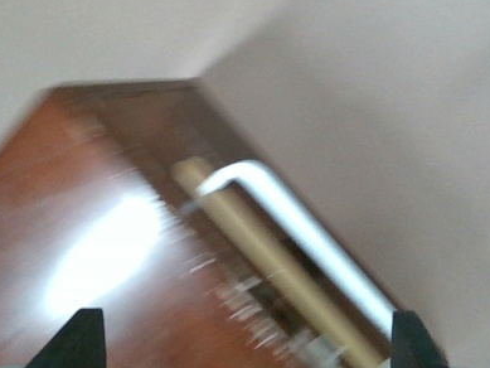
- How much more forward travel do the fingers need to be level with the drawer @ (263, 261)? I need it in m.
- ~0.13 meters
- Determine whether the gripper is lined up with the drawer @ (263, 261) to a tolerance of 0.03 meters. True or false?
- True
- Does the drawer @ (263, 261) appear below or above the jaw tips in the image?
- Above
